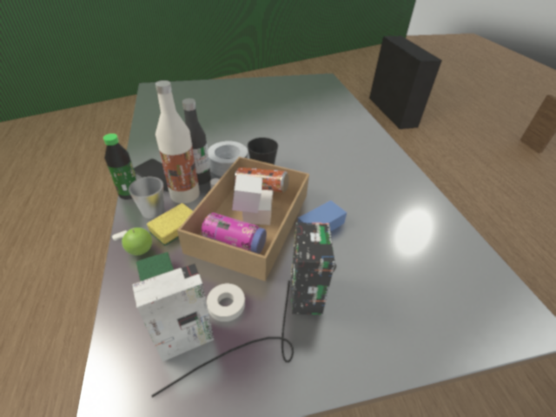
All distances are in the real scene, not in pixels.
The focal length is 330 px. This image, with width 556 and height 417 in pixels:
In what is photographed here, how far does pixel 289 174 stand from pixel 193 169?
24.7cm

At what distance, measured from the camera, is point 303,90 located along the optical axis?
4.665 feet

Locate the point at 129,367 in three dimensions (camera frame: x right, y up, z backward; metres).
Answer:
(-0.252, -0.268, -0.562)

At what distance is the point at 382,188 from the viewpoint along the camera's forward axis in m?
0.94

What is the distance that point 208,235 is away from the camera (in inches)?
28.90

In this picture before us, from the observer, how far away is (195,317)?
531mm

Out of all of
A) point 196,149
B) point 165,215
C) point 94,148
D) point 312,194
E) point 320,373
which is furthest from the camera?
point 94,148

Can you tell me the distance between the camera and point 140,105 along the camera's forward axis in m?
1.27

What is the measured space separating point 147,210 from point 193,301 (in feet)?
1.23

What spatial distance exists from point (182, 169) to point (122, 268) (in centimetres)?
26.1

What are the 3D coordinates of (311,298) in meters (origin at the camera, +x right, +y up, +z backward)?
(0.061, -0.164, -0.607)

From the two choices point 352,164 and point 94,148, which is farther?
point 94,148

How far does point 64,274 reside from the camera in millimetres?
1712

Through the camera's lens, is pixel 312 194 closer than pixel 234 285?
No

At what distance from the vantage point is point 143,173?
94.4cm

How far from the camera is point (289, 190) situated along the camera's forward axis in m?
0.91

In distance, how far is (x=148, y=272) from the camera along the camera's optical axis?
66.6cm

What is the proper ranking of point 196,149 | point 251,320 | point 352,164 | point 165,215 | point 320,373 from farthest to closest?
point 352,164 > point 196,149 > point 165,215 > point 251,320 > point 320,373

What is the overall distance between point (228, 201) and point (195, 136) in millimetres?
183

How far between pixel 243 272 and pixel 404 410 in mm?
1054

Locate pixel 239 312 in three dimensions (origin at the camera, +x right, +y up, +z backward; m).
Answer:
(-0.073, -0.197, -0.631)

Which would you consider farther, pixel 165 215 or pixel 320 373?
pixel 165 215

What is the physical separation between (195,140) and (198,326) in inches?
18.48
